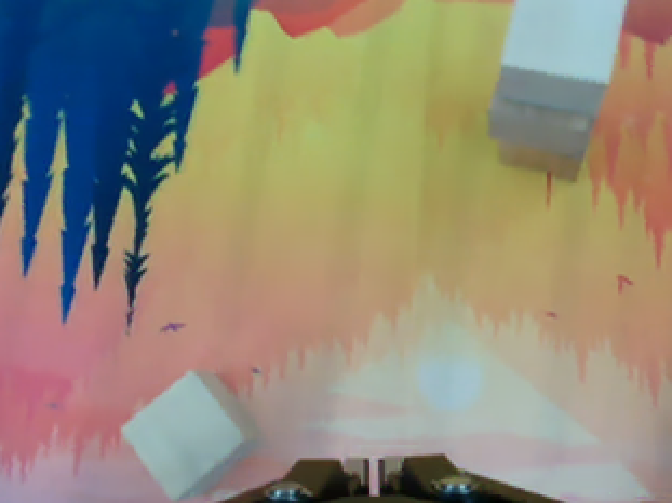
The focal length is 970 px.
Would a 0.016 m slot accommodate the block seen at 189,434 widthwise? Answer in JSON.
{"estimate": false}
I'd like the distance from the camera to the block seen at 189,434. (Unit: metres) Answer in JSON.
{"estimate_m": 0.318}
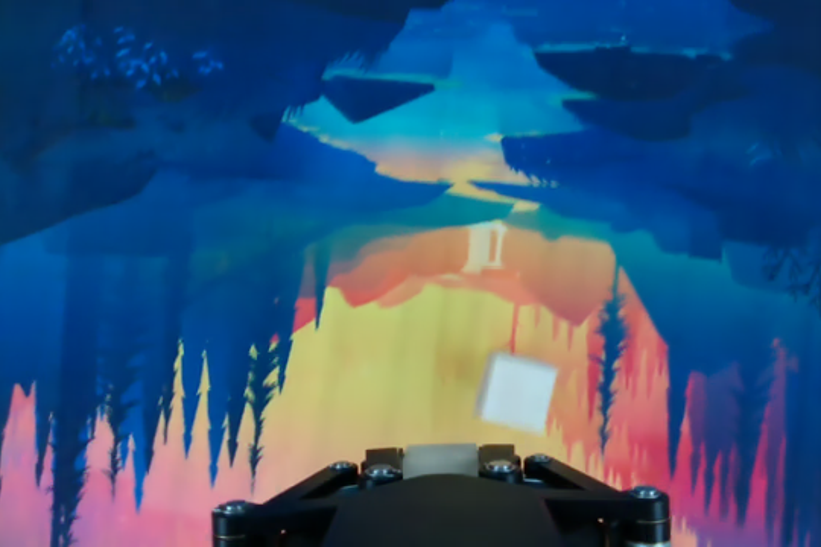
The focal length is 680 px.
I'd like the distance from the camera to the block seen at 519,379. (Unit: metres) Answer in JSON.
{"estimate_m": 0.326}
